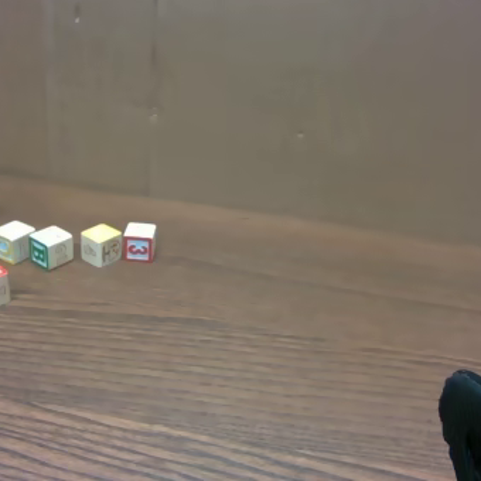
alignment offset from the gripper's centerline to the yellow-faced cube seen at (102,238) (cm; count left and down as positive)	(12.2, 13.2)
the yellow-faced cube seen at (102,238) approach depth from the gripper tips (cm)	33.9
